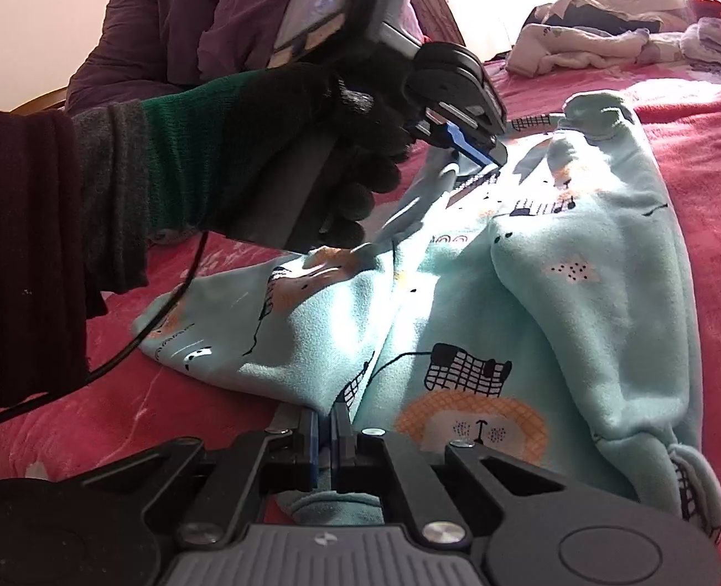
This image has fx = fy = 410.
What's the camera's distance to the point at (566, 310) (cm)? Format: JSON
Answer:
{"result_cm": 14.9}
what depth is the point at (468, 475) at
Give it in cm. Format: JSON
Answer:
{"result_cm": 7.4}
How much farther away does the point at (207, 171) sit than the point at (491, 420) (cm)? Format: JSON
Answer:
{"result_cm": 2.3}
